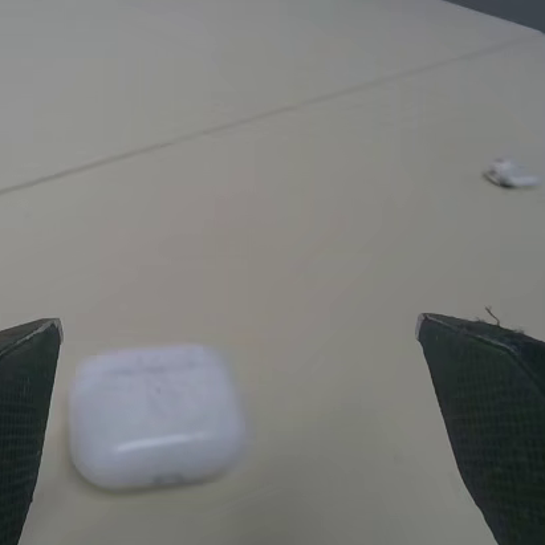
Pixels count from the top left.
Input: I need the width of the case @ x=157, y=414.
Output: A grasp on the case @ x=157, y=414 requires a jaw opening of about 2 in.
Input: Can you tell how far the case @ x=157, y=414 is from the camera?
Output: The distance between the lens and the case @ x=157, y=414 is 6 in.
